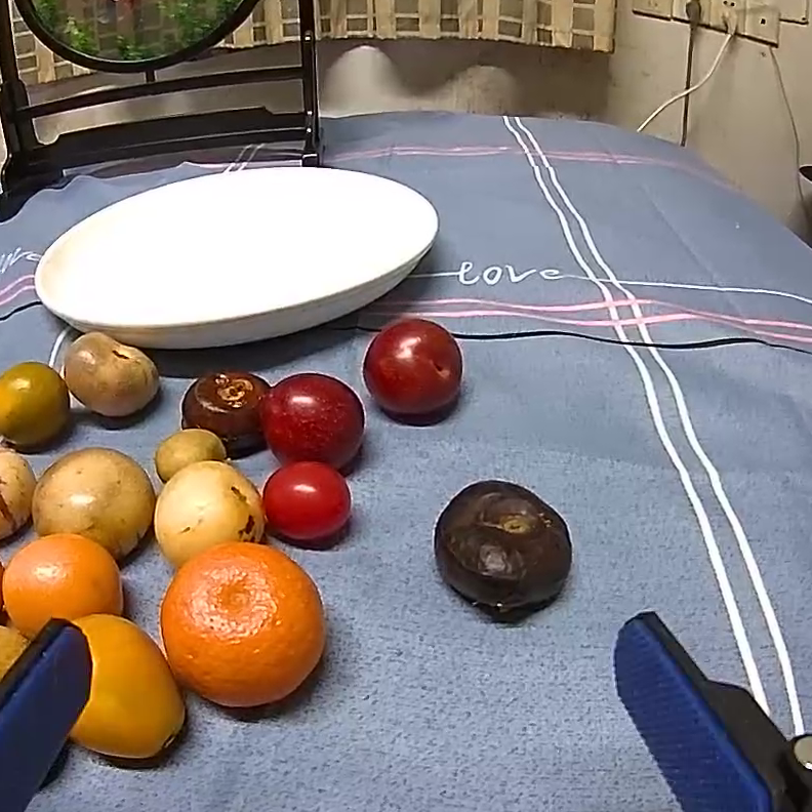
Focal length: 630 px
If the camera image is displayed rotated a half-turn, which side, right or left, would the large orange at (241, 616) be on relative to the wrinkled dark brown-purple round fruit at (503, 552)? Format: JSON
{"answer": "right"}
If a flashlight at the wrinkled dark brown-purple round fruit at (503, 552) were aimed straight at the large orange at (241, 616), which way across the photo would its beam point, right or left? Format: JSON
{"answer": "left"}
